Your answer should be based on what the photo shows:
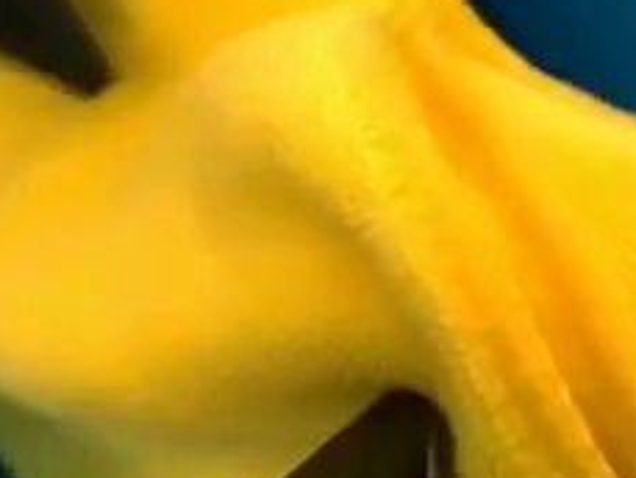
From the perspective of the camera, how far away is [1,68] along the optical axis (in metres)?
0.168

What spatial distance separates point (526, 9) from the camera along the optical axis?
0.241 m

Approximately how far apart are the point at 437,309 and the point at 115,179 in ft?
0.240

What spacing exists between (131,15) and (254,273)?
0.196 feet

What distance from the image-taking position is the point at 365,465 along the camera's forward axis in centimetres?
8.0

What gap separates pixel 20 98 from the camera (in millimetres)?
167

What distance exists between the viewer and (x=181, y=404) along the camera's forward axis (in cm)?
12.7

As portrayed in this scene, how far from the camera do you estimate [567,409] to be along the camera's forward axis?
81mm

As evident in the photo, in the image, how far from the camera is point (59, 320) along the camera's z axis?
13.8 centimetres

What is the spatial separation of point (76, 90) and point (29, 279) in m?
0.036

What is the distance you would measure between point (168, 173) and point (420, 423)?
0.199 feet

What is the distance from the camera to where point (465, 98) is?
10.8 centimetres

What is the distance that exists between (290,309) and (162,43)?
6.0 cm

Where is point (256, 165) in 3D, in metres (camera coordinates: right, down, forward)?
(-0.007, -0.009, 0.117)

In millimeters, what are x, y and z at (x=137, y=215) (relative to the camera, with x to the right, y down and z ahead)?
(-26, -3, 137)

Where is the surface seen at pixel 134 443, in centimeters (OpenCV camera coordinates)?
(-2.7, 3.1, 13.9)

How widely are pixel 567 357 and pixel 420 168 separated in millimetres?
27

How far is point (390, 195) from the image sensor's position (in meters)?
0.097
